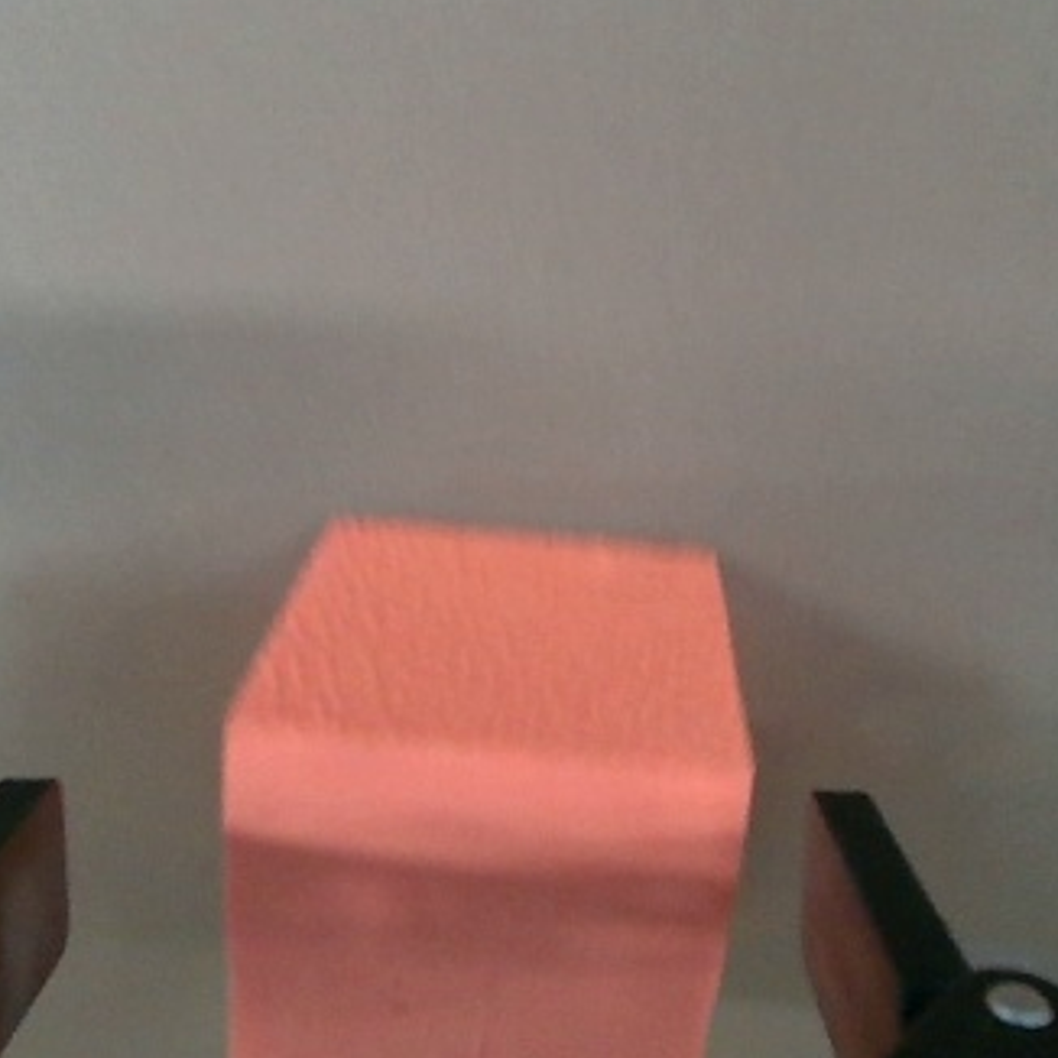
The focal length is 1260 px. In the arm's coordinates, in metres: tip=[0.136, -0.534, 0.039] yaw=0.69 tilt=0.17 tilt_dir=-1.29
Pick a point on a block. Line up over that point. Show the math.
Block: at (488, 744)
Spot straight below the gripper: (437, 852)
Error right in the picture ≈ 0.009 m
Error up in the picture ≈ 0.026 m
Picture right, in the arm's axes = (cos(yaw), sin(yaw)) = (cos(0.69), sin(0.69)) = (0.771, 0.637)
Picture up, in the arm's axes = (-sin(yaw), cos(yaw)) = (-0.637, 0.771)
Move = error right × picture right + error up × picture up = 0.009 × (0.771, 0.637) + 0.026 × (-0.637, 0.771) = (-0.010, 0.026) m
Goal = tip + move = (0.136, -0.534) + (-0.010, 0.026) = (0.126, -0.508) m
Length of the move = √((-0.010)² + 0.026²) = 0.028 m
Already lined up (within 0.02 m)? 0.028 ≥ 0.02, so no
